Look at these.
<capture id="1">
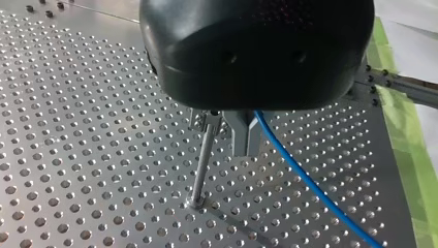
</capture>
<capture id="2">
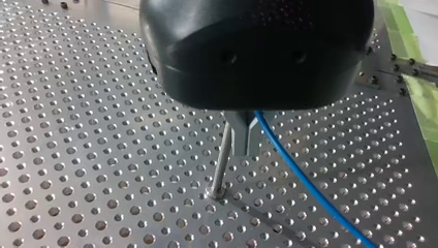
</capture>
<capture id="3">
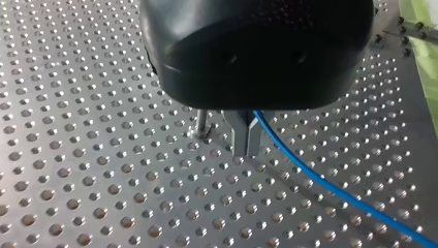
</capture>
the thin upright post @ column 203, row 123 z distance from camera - 0.269 m.
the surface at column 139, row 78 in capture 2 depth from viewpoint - 0.379 m.
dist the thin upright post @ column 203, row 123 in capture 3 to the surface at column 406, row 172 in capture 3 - 0.188 m.
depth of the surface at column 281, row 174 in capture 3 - 0.263 m.
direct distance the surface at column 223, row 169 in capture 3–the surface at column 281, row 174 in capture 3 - 0.049 m.
